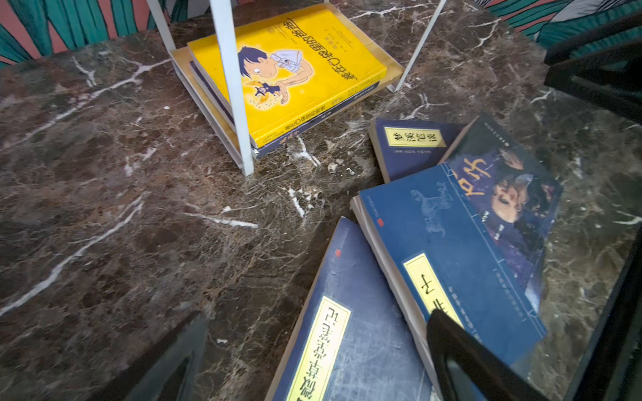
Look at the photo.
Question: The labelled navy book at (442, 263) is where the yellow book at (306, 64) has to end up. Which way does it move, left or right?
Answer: right

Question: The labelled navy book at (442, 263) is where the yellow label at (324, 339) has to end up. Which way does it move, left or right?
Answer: right

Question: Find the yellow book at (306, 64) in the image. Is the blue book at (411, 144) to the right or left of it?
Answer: right

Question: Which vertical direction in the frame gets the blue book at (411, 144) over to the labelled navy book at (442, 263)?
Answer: down

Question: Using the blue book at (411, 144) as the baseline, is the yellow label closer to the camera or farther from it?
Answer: closer

